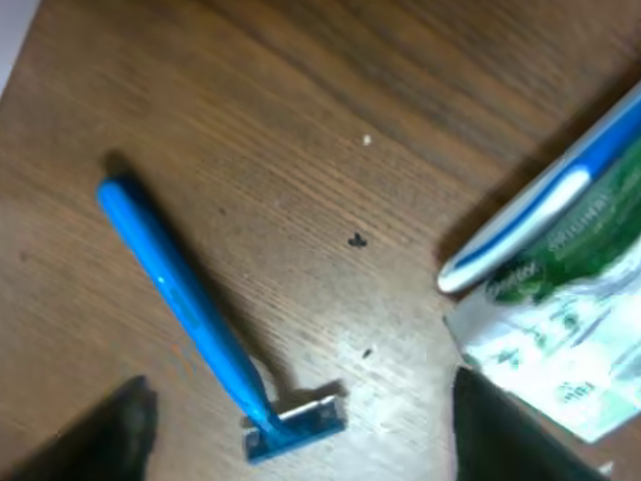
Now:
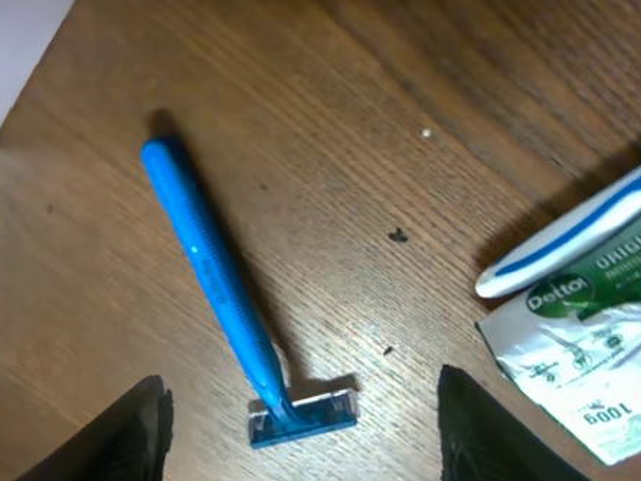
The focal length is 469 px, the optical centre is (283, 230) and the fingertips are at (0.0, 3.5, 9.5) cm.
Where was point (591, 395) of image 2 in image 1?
[558, 376]
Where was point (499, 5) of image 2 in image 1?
[413, 8]
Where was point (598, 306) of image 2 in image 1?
[550, 289]
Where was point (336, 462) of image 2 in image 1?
[335, 469]
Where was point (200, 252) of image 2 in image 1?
[168, 282]
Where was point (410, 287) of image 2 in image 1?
[377, 289]
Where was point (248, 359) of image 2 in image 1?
[228, 378]
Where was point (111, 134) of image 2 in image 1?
[68, 179]
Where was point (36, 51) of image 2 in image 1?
out of view
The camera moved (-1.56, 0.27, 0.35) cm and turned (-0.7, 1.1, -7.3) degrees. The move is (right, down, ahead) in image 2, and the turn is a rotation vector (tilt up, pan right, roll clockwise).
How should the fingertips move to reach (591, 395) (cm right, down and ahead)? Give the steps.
Same point in image 1: (558, 376)
Lens distortion: small
With the camera's turn undone = (558, 376) rotated by (0.7, -1.1, 7.3) degrees = (525, 401)
Parallax in x = 525 - 591 = -66 px
Pixels from centre = 525 - 283 = 242 px
Depth = (focal length × move right - pixels from centre × move ahead) / parallax = (469 × (-1.56) - 242 × 0.35) / (-66) = (-731.64 - 84.7) / (-66) = -816.34 / (-66) = 12.4 cm
Right of the camera = (x - centre x) × depth / focal length = (591 - 283) × 12.4 / 469 = 8.1 cm
Down from the camera = (y - centre y) × depth / focal length = (395 - 230) × 12.4 / 469 = 4.4 cm
From the fingertips = (right, down, depth) - fingertips = (8.1, 4.4, 12.4) - (0.0, 3.5, 9.5) = (8.1, 0.9, 2.9) cm
Between the fingers? no
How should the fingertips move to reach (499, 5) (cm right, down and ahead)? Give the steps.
Same point in image 1: (413, 8)
Lens distortion: small
With the camera's turn undone = (413, 8) rotated by (0.7, -1.1, 7.3) degrees = (432, 20)
Parallax in x = 432 - 499 = -67 px
Pixels from centre = 432 - 283 = 149 px
Depth = (focal length × move right - pixels from centre × move ahead) / parallax = (469 × (-1.56) - 149 × 0.35) / (-67) = (-731.64 - 52.15) / (-67) = -783.79 / (-67) = 11.7 cm
Right of the camera = (x - centre x) × depth / focal length = (499 - 283) × 11.7 / 469 = 5.4 cm
Down from the camera = (y - centre y) × depth / focal length = (5 - 230) × 11.7 / 469 = -5.6 cm
From the fingertips = (right, down, depth) - fingertips = (5.4, -5.6, 11.7) - (0.0, 3.5, 9.5) = (5.4, -9.1, 2.2) cm
Between the fingers? no
